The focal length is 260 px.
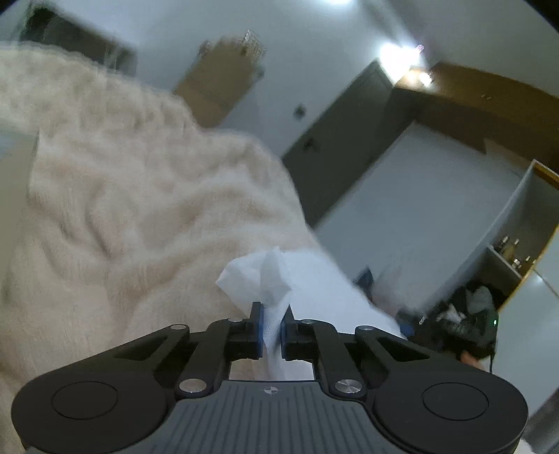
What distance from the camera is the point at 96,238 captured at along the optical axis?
306mm

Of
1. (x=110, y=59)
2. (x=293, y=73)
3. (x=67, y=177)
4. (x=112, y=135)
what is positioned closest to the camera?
(x=67, y=177)

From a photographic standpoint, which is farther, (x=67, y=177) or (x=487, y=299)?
(x=487, y=299)

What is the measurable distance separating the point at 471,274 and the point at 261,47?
2327 millimetres

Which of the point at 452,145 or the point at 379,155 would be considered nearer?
the point at 452,145

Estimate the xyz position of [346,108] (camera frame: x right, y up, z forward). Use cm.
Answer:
(74.4, 136.7, 220.6)

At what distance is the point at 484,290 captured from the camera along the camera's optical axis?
1171 mm

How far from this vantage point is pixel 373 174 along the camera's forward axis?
2.595 meters

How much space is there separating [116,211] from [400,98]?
2955 millimetres

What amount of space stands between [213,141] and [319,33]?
6.376 ft

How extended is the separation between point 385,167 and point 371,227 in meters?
0.725

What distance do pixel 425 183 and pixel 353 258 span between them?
39.77 inches

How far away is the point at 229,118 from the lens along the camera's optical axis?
2023 mm

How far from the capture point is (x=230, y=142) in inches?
32.44

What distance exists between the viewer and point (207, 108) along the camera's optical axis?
5.030 ft

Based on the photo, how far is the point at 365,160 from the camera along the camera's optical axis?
258.4 centimetres

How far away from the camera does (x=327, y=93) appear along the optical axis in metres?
2.105

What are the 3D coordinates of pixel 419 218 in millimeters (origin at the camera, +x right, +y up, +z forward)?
(1295, 274, 1997)

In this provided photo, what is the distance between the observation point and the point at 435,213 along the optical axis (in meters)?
1.885

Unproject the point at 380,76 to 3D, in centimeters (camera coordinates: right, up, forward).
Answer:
(112.4, 175.6, 205.4)

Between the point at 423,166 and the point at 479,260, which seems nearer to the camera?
the point at 479,260

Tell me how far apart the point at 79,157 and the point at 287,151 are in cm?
213.8

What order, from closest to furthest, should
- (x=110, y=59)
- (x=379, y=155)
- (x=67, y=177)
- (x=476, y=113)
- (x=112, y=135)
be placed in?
(x=67, y=177), (x=112, y=135), (x=110, y=59), (x=476, y=113), (x=379, y=155)
